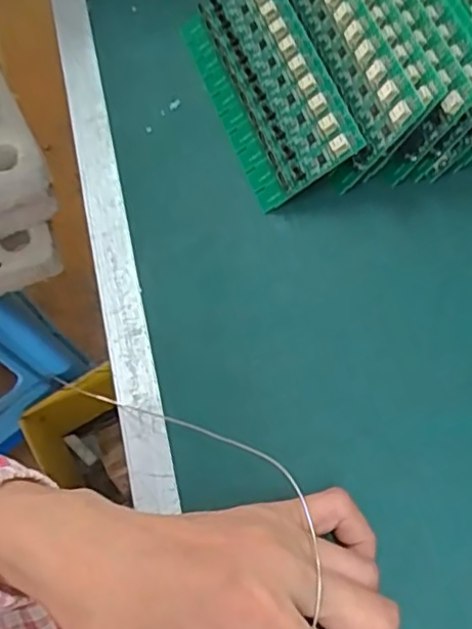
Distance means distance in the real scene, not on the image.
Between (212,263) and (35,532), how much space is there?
157 mm

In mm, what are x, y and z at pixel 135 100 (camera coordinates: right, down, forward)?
(-53, -116, 383)

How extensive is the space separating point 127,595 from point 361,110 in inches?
10.02

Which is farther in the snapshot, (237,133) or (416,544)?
(237,133)

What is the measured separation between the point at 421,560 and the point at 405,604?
0.78 inches

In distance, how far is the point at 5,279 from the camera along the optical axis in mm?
599

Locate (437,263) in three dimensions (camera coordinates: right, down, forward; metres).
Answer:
(0.105, -0.026, 0.326)

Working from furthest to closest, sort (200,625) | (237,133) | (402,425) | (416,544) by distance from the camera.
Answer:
1. (237,133)
2. (402,425)
3. (416,544)
4. (200,625)

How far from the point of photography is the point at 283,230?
1.125ft

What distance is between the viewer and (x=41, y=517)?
0.24m

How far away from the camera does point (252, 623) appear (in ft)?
0.64

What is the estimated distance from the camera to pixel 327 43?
0.36 meters

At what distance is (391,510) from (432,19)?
0.803 ft

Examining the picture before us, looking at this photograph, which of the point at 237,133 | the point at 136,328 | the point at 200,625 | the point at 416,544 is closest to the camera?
the point at 200,625

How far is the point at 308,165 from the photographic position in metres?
0.34

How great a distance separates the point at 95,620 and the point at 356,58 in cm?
28.7

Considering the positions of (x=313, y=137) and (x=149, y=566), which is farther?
(x=313, y=137)

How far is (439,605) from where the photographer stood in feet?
0.81

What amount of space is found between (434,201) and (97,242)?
0.18 metres

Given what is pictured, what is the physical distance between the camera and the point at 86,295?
3.794 feet

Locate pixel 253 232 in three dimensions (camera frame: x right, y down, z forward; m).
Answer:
(0.010, -0.041, 0.341)

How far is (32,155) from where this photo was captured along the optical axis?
1.859 feet

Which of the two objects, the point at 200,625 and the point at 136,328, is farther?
the point at 136,328
